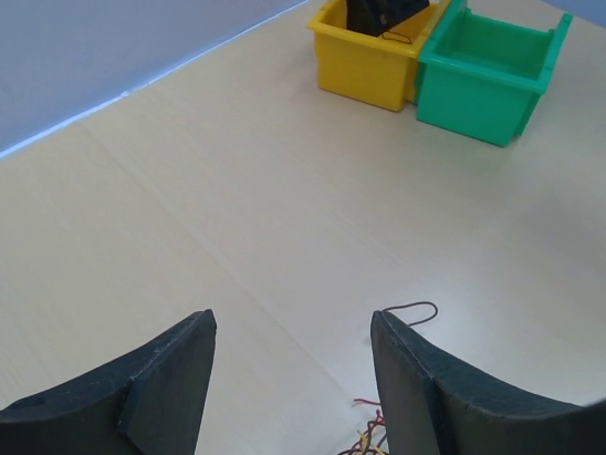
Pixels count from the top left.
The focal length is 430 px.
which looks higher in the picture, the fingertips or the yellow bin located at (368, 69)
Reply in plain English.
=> In the picture, the yellow bin located at (368, 69) appears higher than the fingertips.
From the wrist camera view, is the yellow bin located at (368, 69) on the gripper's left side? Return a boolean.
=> False
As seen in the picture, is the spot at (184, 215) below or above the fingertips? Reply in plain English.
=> In the picture, the spot at (184, 215) is above the fingertips.
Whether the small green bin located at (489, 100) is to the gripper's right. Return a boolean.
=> True
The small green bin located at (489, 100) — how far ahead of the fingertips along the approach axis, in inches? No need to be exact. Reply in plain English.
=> Along the tool axis, the small green bin located at (489, 100) sits beyond the tool tip by 12 inches.
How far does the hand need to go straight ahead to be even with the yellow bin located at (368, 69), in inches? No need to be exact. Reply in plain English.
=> For the fingertips to be even with the yellow bin located at (368, 69), the arm must advance 15 inches.
